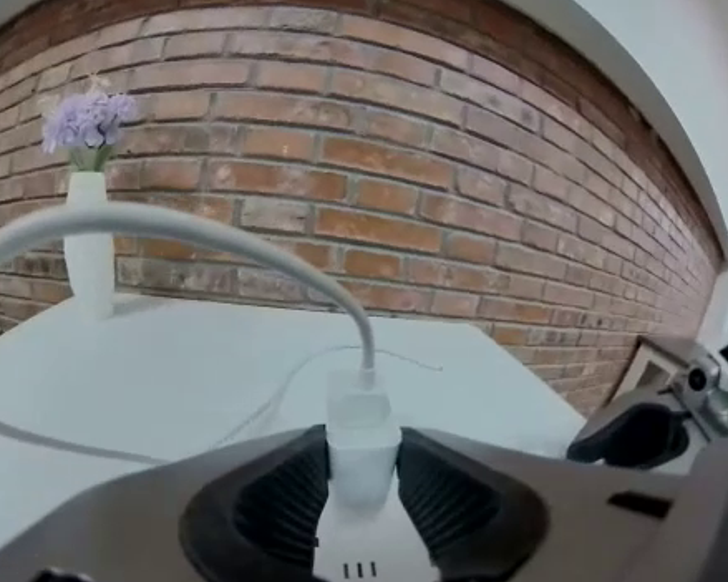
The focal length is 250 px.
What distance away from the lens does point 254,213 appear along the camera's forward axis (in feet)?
1.273

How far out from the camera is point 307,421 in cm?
20.4

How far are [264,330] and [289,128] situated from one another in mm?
321

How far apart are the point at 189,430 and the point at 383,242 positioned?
0.384m

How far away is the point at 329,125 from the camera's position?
14.45 inches

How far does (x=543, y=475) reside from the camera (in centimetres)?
4.3

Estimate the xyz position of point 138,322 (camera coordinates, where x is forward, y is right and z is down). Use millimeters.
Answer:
(298, -337, 43)

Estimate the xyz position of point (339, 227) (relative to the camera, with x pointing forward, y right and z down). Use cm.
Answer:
(41.9, -4.2, -10.7)

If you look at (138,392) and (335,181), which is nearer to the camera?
(138,392)

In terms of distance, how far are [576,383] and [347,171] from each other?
0.984 m

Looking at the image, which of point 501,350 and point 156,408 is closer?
point 156,408

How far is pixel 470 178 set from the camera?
43.1 centimetres

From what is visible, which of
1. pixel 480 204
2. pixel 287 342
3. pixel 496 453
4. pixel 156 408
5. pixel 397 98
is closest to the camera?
pixel 496 453

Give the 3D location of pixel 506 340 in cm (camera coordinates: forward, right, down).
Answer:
(56.1, 35.1, 12.0)

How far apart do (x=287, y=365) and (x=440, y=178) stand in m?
0.395

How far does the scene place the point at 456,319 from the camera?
515 mm

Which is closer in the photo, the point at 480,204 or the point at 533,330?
the point at 480,204

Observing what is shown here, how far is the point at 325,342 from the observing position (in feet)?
1.142

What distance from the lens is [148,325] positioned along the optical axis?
296mm

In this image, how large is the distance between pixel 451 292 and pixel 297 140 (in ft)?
1.305

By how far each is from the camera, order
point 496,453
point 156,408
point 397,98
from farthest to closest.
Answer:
point 397,98
point 156,408
point 496,453

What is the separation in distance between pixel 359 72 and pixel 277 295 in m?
0.412

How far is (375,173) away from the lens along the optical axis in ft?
1.320
